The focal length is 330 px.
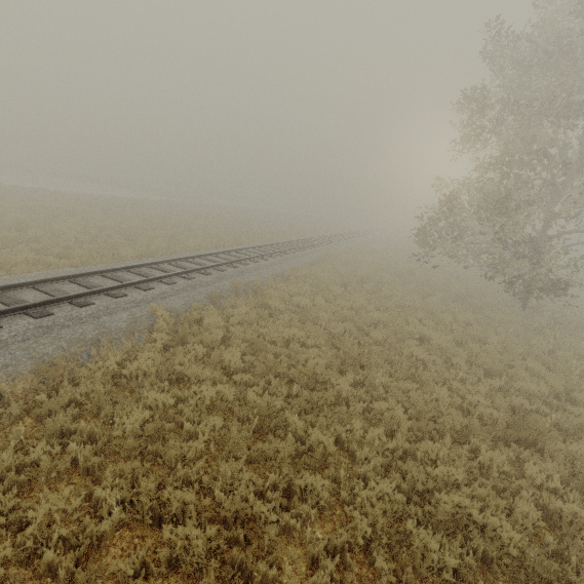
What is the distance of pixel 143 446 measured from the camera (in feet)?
17.6

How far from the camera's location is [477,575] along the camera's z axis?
4.58 m

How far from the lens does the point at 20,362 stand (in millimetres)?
6386

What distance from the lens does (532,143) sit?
14.6 m

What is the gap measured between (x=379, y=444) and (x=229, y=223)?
102ft

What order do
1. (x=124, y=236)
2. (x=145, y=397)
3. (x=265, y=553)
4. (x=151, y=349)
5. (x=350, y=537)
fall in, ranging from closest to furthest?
(x=265, y=553)
(x=350, y=537)
(x=145, y=397)
(x=151, y=349)
(x=124, y=236)

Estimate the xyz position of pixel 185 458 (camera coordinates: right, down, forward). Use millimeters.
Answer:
(-1695, 2629, 5318)

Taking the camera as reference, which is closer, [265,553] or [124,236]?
[265,553]

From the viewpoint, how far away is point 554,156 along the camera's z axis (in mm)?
13722

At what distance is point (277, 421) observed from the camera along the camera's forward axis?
656cm

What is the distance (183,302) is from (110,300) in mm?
2109

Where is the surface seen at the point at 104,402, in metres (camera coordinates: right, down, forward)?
(-3.44, 2.02, 6.09)

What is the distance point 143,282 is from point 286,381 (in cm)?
639

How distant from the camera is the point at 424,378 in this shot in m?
8.94

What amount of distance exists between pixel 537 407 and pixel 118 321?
37.1 ft

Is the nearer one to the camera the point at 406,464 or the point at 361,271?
the point at 406,464

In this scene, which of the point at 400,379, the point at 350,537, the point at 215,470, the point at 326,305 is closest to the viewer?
the point at 350,537

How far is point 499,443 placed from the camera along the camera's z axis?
723 centimetres

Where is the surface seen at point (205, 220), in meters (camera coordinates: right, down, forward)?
(-8.68, -7.26, 32.75)

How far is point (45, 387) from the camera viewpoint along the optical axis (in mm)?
6142

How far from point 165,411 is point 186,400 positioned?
18.1 inches

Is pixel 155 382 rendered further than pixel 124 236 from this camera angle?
No
